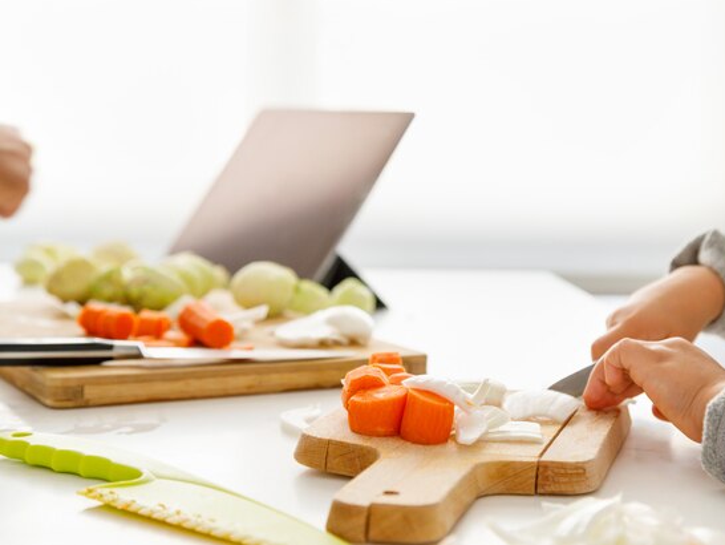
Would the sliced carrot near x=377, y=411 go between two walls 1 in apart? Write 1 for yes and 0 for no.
0

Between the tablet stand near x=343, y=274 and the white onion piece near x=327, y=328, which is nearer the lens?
white onion piece

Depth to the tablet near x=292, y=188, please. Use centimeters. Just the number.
177.1

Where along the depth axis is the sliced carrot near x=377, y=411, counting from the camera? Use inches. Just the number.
46.3

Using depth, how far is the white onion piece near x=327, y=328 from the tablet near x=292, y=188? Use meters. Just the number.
0.328

